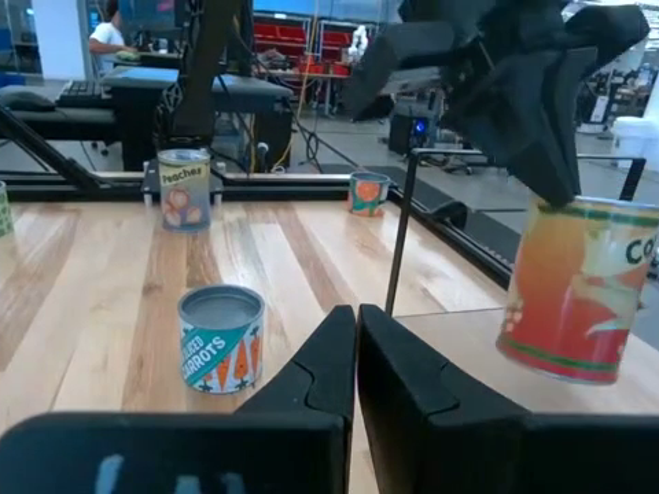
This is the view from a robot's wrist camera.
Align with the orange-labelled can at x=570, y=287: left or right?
Right
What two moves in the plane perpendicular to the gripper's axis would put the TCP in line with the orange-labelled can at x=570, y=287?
0.128 m right; 0.048 m down
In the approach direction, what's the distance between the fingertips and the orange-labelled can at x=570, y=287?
0.124 m
